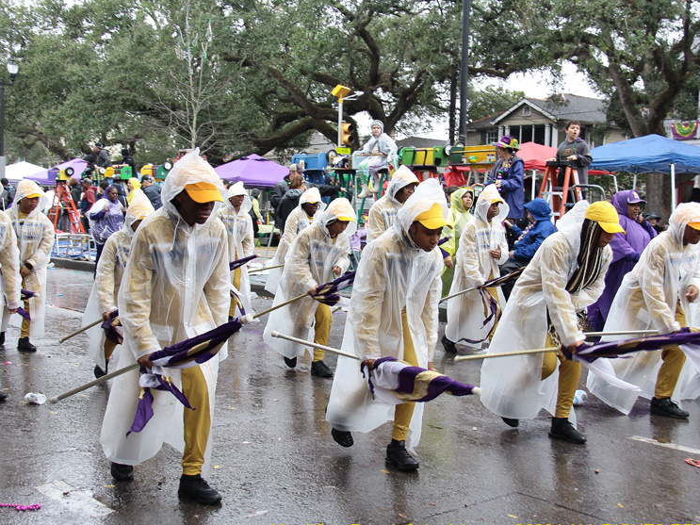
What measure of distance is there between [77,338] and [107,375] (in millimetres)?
5157

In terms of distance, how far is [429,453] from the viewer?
190 inches

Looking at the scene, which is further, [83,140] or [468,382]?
[83,140]

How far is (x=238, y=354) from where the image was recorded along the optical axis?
7.94 metres

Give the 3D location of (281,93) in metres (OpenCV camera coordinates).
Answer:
(-2.75, -6.75, 29.03)

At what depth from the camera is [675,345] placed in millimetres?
4403

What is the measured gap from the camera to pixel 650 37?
1836 centimetres

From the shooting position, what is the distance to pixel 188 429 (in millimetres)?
3926

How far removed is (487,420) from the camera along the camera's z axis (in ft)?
18.6

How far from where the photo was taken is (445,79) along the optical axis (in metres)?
26.2

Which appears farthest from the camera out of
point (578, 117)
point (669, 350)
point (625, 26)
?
point (578, 117)

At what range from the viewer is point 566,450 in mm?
5016

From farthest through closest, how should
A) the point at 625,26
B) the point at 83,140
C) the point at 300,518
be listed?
the point at 83,140, the point at 625,26, the point at 300,518

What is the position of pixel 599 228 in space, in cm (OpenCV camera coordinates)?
(169, -23, 491)

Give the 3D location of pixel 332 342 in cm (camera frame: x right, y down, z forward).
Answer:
(-22, 97, 877)

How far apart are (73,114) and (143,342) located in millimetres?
28678

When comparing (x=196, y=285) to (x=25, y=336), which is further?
(x=25, y=336)

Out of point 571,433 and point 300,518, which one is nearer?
point 300,518

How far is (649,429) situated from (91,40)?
112 feet

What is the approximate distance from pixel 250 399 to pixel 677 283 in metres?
3.63

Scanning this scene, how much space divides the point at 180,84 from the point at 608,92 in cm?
1492

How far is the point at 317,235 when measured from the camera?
7019 millimetres

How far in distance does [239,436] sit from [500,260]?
4129 millimetres
